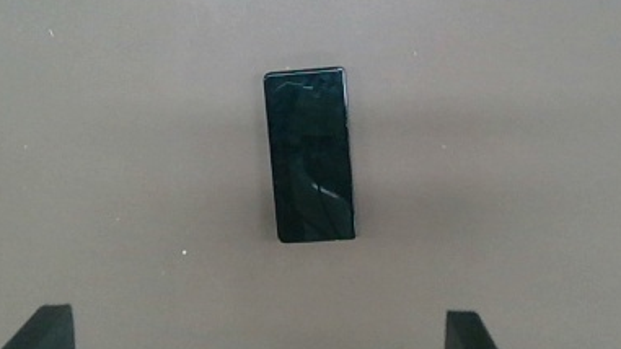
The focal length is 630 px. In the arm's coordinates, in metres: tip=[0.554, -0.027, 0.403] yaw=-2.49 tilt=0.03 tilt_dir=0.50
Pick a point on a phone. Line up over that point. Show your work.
Phone: pixel (308, 132)
Spot straight below the gripper: (305, 112)
Gap right in the image ≈ 0.002 m
Gap up in the image ≈ -0.018 m
Image right, in the arm's axes = (cos(yaw), sin(yaw)) = (cos(-2.49), sin(-2.49)) = (-0.795, -0.606)
Image up, in the arm's axes = (-sin(yaw), cos(yaw)) = (0.606, -0.795)
Move = gap right × image right + gap up × image up = 0.002 × (-0.795, -0.606) + (-0.018) × (0.606, -0.795) = (-0.012, 0.013) m
Target = tip + move = (0.554, -0.027) + (-0.012, 0.013) = (0.542, -0.014) m
Length of the move = √((-0.012)² + 0.013²) = 0.018 m
Lined up already (within 0.02 m)? 0.018 < 0.02, so yes
